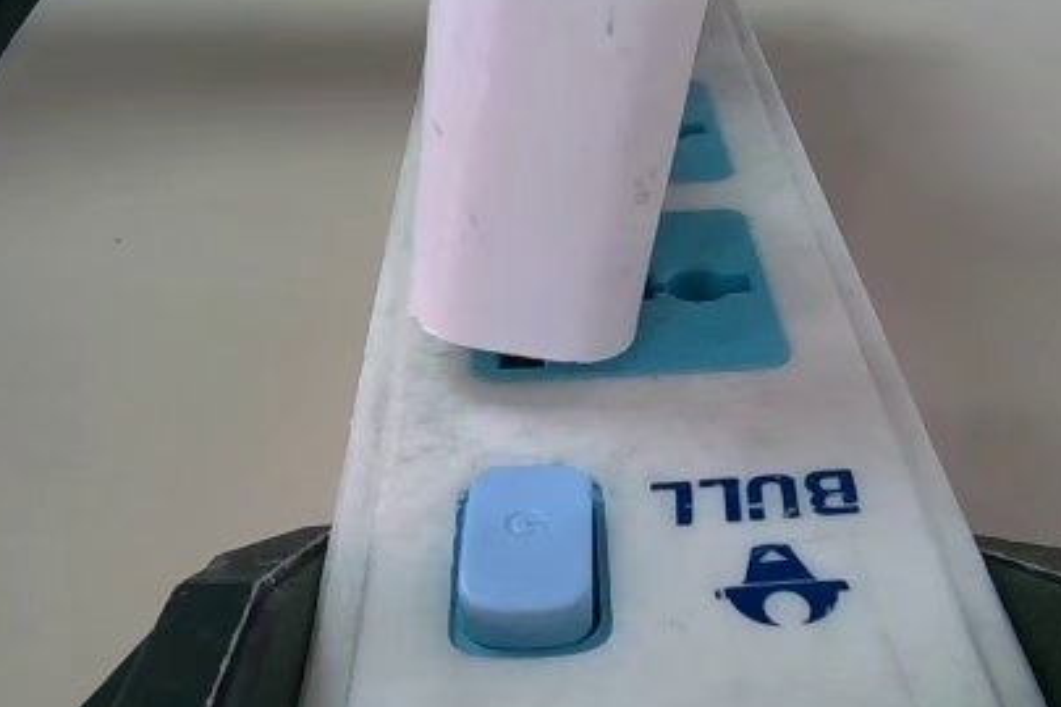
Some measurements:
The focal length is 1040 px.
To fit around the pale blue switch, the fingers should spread 10 mm.
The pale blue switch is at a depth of 83 mm.
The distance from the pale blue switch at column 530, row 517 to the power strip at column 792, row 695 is 25 mm.
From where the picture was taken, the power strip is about 72 mm away.
